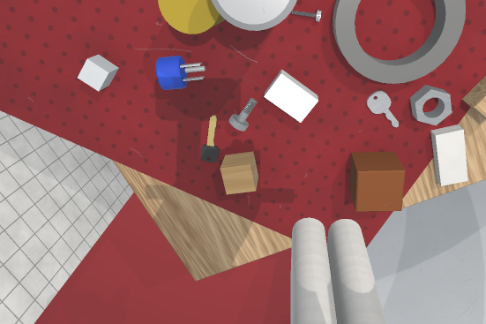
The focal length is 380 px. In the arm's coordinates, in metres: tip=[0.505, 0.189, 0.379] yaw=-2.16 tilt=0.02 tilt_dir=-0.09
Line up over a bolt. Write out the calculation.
Bolt: at (312, 15)
Spot straight below the gripper: (302, 52)
Offset right in the picture ≈ 0.008 m
Offset up in the picture ≈ 0.033 m
Picture right, in the arm's axes = (cos(yaw), sin(yaw)) = (cos(-2.16), sin(-2.16)) = (-0.556, -0.831)
Picture up, in the arm's axes = (-sin(yaw), cos(yaw)) = (0.831, -0.556)
Move = offset right × picture right + offset up × picture up = 0.008 × (-0.556, -0.831) + 0.033 × (0.831, -0.556) = (0.023, -0.025) m
Target = tip + move = (0.505, 0.189) + (0.023, -0.025) = (0.528, 0.164) m
Length of the move = √(0.023² + (-0.025)²) = 0.034 m
Lined up to begin with (within 0.02 m)? 0.034 ≥ 0.02, so no
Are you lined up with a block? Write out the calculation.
Block: at (291, 96)
Spot straight below the gripper: (302, 52)
Offset right in the picture ≈ -0.009 m
Offset up in the picture ≈ -0.039 m
Picture right, in the arm's axes = (cos(yaw), sin(yaw)) = (cos(-2.16), sin(-2.16)) = (-0.556, -0.831)
Picture up, in the arm's axes = (-sin(yaw), cos(yaw)) = (0.831, -0.556)
Move = offset right × picture right + offset up × picture up = -0.009 × (-0.556, -0.831) + (-0.039) × (0.831, -0.556) = (-0.027, 0.029) m
Target = tip + move = (0.505, 0.189) + (-0.027, 0.029) = (0.478, 0.218) m
Length of the move = √((-0.027)² + 0.029²) = 0.040 m
Lined up (within 0.02 m)? 0.040 ≥ 0.02, so no
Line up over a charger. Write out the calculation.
Charger: at (175, 72)
Spot straight below the gripper: (302, 52)
Offset right in the picture ≈ -0.114 m
Offset up in the picture ≈ -0.017 m
Picture right, in the arm's axes = (cos(yaw), sin(yaw)) = (cos(-2.16), sin(-2.16)) = (-0.556, -0.831)
Picture up, in the arm's axes = (-sin(yaw), cos(yaw)) = (0.831, -0.556)
Move = offset right × picture right + offset up × picture up = -0.114 × (-0.556, -0.831) + (-0.017) × (0.831, -0.556) = (0.049, 0.104) m
Target = tip + move = (0.505, 0.189) + (0.049, 0.104) = (0.554, 0.293) m
Length of the move = √(0.049² + 0.104²) = 0.115 m
Lined up to begin with (within 0.02 m)? 0.115 ≥ 0.02, so no
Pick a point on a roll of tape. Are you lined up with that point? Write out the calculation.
Roll of tape: at (440, 32)
Spot straight below the gripper: (302, 52)
Offset right in the picture ≈ 0.118 m
Offset up in the picture ≈ 0.023 m
Picture right, in the arm's axes = (cos(yaw), sin(yaw)) = (cos(-2.16), sin(-2.16)) = (-0.556, -0.831)
Picture up, in the arm's axes = (-sin(yaw), cos(yaw)) = (0.831, -0.556)
Move = offset right × picture right + offset up × picture up = 0.118 × (-0.556, -0.831) + 0.023 × (0.831, -0.556) = (-0.046, -0.111) m
Target = tip + move = (0.505, 0.189) + (-0.046, -0.111) = (0.459, 0.078) m
Length of the move = √((-0.046)² + (-0.111)²) = 0.120 m
Lined up (within 0.02 m)? 0.120 ≥ 0.02, so no
